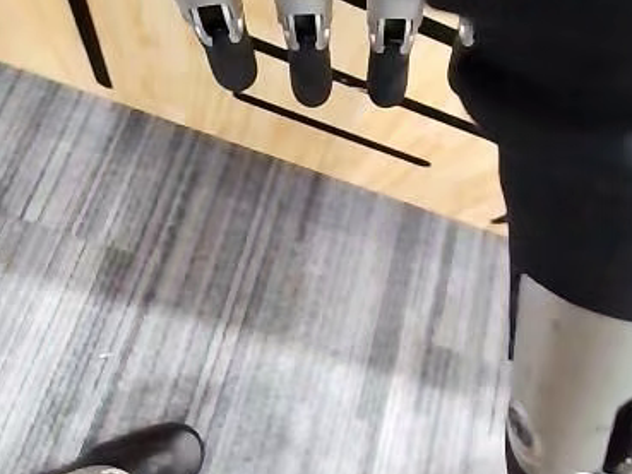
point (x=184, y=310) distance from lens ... 60.3 cm
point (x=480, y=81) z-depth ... 6.7 cm
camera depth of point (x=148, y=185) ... 62.0 cm
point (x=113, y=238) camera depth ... 59.9 cm
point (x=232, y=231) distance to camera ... 63.5 cm
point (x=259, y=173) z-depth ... 65.9 cm
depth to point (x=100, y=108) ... 62.7 cm
